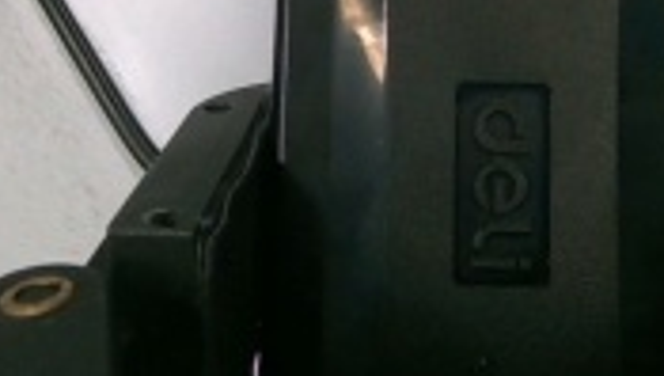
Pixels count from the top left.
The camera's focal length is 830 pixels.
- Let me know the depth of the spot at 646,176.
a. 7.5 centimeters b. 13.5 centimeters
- a
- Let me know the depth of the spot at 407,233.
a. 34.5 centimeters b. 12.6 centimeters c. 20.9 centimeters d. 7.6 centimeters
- d
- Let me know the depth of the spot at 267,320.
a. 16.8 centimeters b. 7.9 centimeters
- b
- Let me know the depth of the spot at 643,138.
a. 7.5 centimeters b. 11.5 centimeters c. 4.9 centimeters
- a
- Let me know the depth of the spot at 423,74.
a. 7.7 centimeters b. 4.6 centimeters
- a
